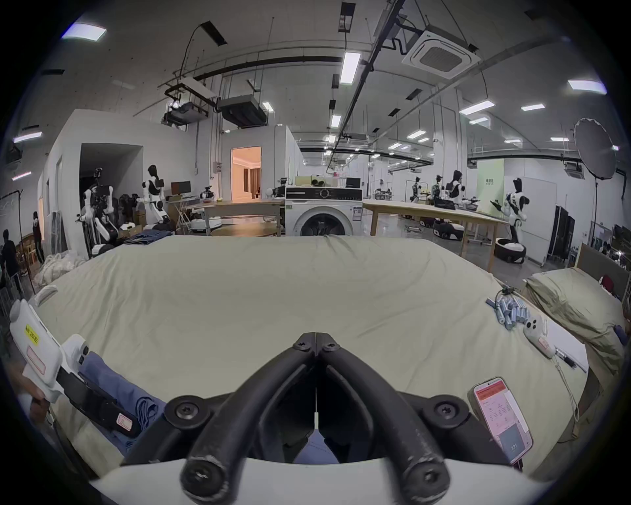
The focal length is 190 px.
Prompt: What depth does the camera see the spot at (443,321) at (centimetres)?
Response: 33

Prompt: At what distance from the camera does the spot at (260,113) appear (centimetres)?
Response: 464

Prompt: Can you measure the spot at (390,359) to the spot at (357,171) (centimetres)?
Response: 817

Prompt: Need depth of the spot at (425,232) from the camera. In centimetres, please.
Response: 397

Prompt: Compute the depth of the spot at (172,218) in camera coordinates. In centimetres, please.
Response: 371

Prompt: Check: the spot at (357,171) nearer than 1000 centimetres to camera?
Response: Yes.

